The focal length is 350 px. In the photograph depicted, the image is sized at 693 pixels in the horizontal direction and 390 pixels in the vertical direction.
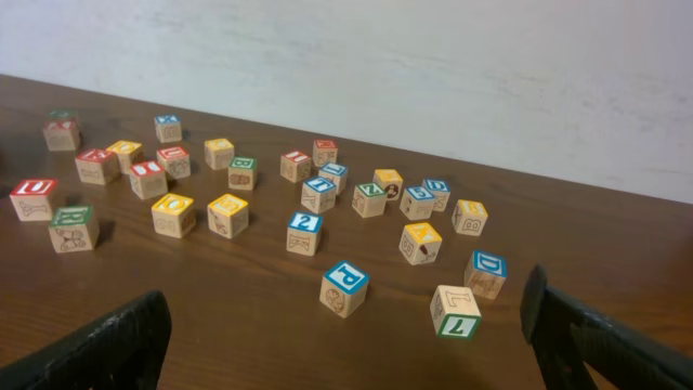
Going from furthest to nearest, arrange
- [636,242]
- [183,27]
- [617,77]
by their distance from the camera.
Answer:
[183,27] > [617,77] > [636,242]

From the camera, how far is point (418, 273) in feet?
1.186

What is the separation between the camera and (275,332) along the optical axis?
280mm

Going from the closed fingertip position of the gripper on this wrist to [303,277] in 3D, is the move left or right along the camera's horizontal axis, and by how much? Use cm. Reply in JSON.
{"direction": "left", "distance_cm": 3.7}

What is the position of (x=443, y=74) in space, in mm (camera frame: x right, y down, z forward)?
(158, -188, 553)

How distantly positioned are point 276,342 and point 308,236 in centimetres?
10.7

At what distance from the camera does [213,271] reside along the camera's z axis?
12.73 inches

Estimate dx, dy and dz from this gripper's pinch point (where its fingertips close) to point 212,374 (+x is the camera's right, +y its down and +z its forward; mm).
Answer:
(-91, 92, 150)

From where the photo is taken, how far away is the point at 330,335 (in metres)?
0.285

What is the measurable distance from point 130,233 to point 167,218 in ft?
0.146

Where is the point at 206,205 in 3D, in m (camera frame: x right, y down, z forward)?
(-0.158, 0.014, 0.406)

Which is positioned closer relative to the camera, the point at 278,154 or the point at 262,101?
the point at 278,154

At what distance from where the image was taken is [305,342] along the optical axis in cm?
27.6

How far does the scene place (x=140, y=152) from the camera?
44.3cm

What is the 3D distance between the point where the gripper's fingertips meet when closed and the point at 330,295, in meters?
0.209

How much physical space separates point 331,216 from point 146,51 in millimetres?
461

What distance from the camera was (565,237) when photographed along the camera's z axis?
0.460 metres

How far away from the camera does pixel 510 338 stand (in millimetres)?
308

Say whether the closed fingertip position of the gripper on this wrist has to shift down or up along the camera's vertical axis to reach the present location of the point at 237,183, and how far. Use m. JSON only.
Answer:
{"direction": "up", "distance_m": 0.047}

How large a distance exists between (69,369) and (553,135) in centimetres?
66.4

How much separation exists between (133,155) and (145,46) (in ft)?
0.905

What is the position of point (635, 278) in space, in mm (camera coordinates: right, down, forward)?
(342, 100, 408)

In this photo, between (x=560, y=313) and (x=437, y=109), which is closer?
(x=560, y=313)

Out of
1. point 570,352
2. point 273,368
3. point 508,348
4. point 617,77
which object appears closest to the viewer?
point 570,352

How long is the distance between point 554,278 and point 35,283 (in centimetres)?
49.7

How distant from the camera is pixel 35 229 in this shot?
336mm

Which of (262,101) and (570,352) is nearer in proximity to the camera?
(570,352)
